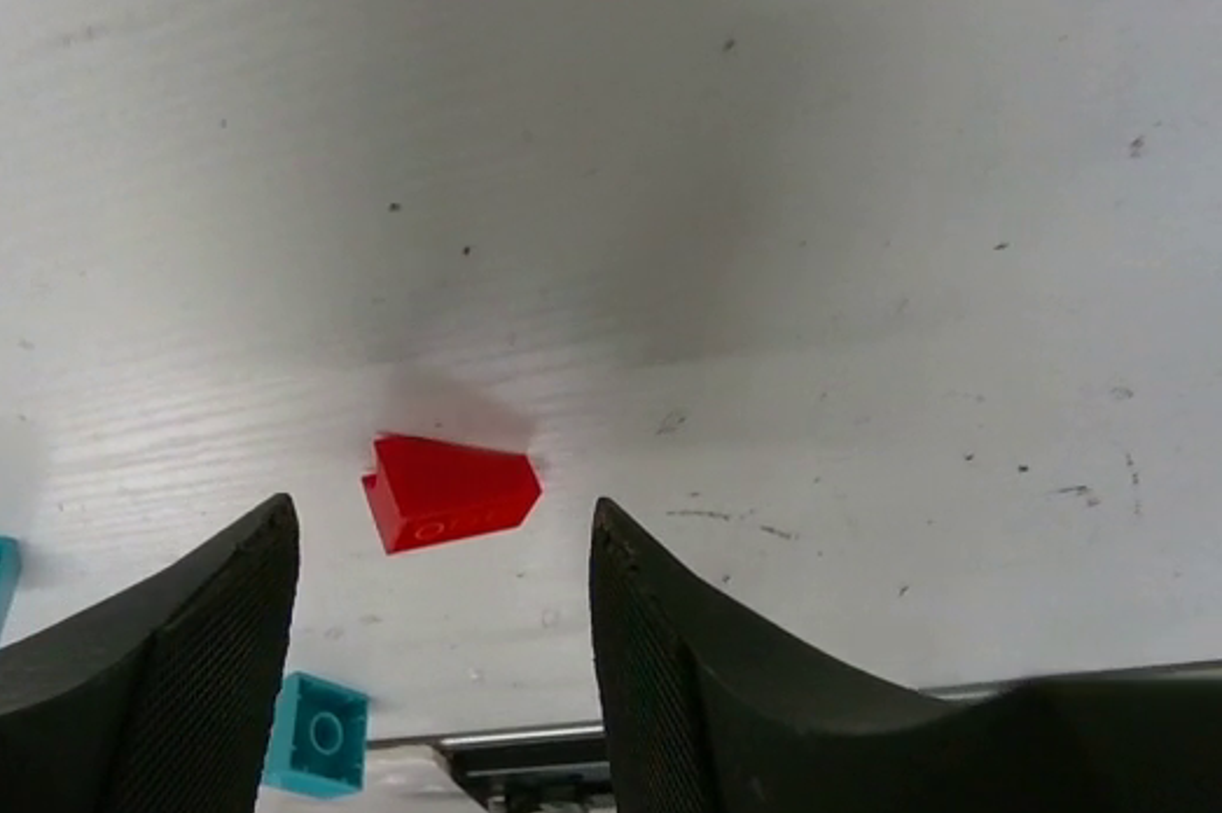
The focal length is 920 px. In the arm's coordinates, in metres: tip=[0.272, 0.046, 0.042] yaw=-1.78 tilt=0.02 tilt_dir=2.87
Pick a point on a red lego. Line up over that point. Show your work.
Red lego: at (435, 491)
Going straight down, the gripper lands at: (447, 357)
Gap right in the image ≈ -0.002 m
Gap up in the image ≈ -0.029 m
Image right, in the arm's axes = (cos(yaw), sin(yaw)) = (cos(-1.78), sin(-1.78)) = (-0.208, -0.978)
Image up, in the arm's axes = (-sin(yaw), cos(yaw)) = (0.978, -0.208)
Move = gap right · image right + gap up · image up = -0.002 · (-0.208, -0.978) + (-0.029) · (0.978, -0.208) = (-0.028, 0.008) m
Target = tip + move = (0.272, 0.046) + (-0.028, 0.008) = (0.244, 0.054) m
Distance to move = √((-0.028)² + 0.008²) = 0.029 m
Lined up to begin with (within 0.02 m)? 0.029 ≥ 0.02, so no
